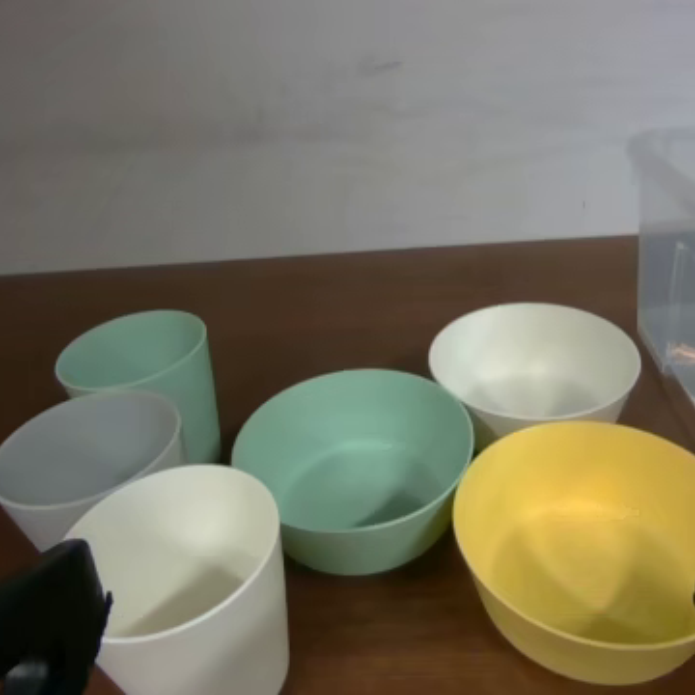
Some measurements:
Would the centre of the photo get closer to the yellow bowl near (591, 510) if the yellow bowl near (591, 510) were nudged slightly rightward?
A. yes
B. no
B
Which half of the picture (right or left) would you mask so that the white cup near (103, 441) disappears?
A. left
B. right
A
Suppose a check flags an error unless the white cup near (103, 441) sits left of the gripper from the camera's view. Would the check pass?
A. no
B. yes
B
